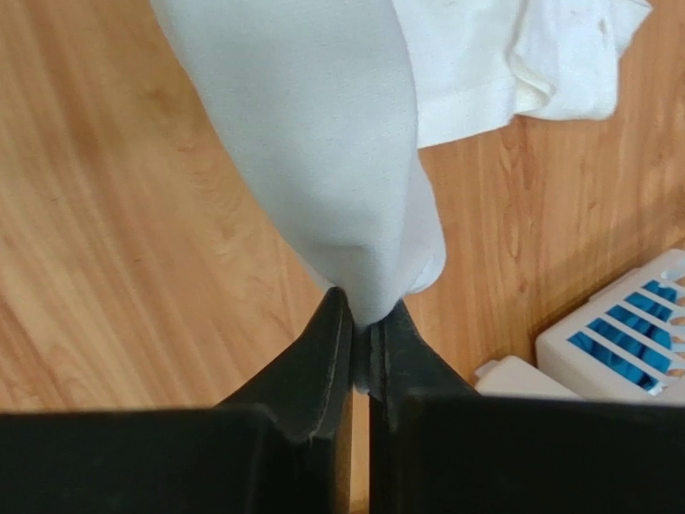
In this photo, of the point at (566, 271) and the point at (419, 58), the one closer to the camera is the point at (419, 58).
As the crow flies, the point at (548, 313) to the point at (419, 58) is 25.7 cm.
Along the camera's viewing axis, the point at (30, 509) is 3.1 cm out.
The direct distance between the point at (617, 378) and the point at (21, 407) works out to 35.3 cm.
